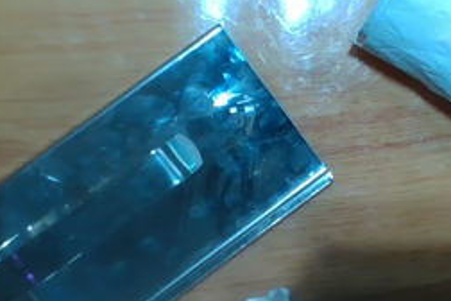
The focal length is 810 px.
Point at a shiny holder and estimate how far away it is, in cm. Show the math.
Pixel: (126, 212)
Edges: (59, 142), (174, 299)
Span in pixels = √((174 - 59)² + (299 - 142)²) = 195 px
Real span ≈ 10.2 cm
Distance from the camera = focal length × real span / span in pixels = 810 × 10.2 / 195 = 42.4 cm
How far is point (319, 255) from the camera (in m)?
0.429
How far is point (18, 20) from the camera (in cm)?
42.5
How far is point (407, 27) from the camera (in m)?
0.354
